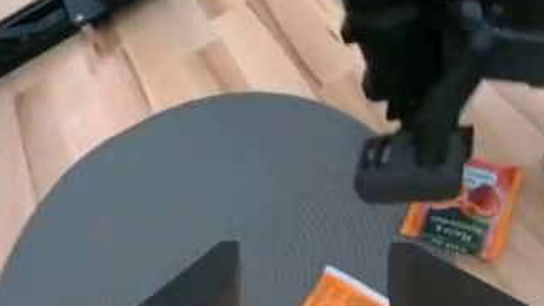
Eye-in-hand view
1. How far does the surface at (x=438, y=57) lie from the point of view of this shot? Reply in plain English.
I'd estimate 28.9 cm.
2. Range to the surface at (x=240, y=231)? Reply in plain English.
Approximately 42.1 cm.
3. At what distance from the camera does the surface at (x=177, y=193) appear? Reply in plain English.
I'd estimate 45.9 cm.
